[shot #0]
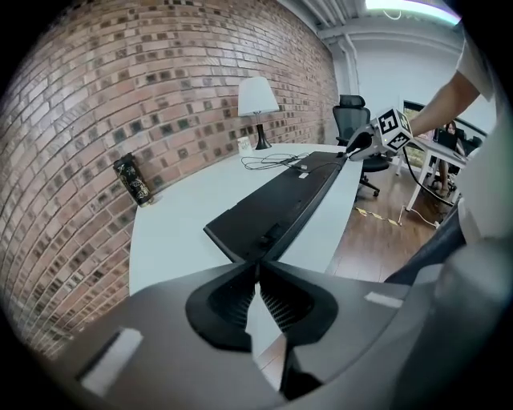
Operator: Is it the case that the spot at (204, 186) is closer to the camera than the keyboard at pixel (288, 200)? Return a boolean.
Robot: False
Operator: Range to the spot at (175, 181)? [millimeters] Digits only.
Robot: 491
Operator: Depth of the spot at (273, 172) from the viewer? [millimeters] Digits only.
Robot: 345
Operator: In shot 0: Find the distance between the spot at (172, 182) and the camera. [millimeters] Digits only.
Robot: 481
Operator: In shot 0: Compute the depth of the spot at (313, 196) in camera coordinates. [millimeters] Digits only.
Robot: 187
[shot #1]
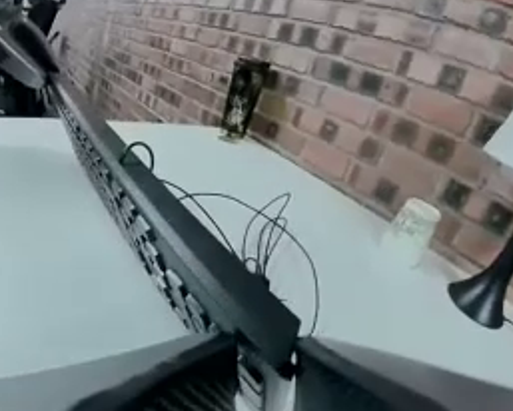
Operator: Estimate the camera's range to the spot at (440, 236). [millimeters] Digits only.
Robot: 491
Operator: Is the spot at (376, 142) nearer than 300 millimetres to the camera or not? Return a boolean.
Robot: False
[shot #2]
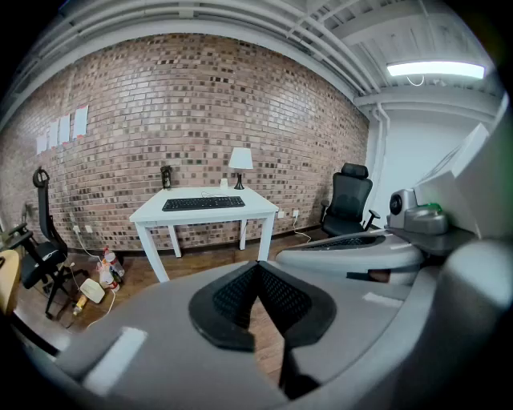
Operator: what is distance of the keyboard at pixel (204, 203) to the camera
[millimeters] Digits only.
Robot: 624
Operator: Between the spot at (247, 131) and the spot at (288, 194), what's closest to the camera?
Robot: spot at (247, 131)
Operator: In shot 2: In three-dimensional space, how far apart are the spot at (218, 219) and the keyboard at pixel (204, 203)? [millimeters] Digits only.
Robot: 119
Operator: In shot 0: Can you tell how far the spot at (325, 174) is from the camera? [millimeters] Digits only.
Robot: 235
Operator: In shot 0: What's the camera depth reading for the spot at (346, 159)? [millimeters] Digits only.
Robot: 325
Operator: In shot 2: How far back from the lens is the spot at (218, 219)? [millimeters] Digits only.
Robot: 616
